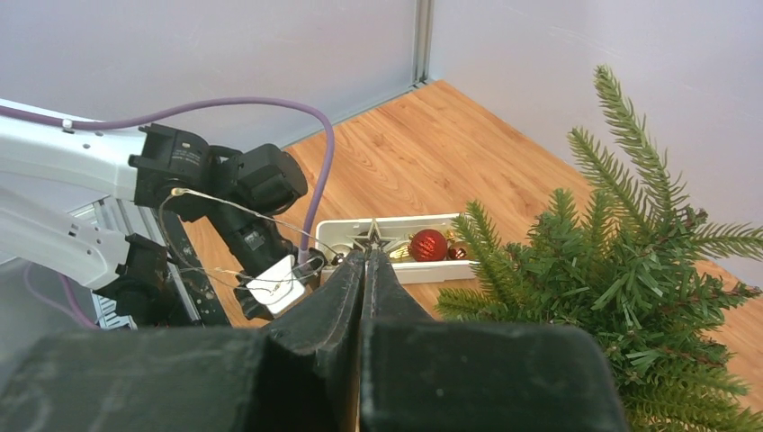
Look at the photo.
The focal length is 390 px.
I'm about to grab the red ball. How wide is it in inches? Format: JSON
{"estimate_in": 2.3}

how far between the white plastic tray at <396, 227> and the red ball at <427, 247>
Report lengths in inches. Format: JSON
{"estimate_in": 3.0}

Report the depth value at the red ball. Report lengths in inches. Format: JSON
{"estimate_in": 23.2}

